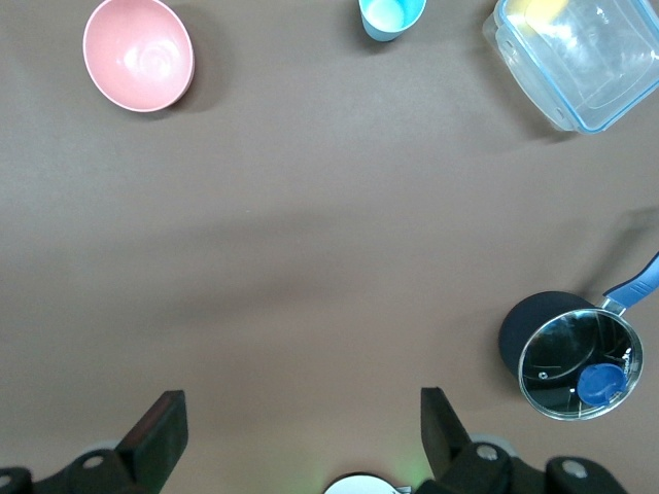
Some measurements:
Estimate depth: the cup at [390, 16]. Its depth is about 521mm.
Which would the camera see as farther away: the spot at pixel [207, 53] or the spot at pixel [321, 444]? The farther one is the spot at pixel [321, 444].
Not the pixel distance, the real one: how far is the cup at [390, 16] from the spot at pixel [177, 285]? Looks like 490mm.
